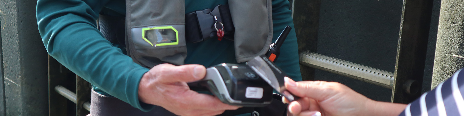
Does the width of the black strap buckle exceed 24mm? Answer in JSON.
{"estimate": true}
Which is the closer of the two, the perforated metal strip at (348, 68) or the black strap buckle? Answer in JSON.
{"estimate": "black strap buckle"}
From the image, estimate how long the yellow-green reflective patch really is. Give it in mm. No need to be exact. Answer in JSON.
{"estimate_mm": 63}
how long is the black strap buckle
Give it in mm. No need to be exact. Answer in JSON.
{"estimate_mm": 88}
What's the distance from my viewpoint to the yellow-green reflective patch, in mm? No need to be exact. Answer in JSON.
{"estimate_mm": 1007}
